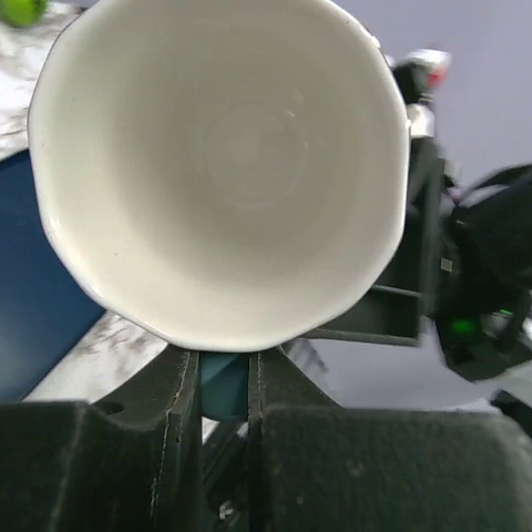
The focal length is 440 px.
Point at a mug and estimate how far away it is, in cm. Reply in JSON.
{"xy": [218, 141], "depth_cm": 11.1}
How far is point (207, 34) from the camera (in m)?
0.092
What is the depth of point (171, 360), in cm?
10.1
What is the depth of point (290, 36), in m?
0.089
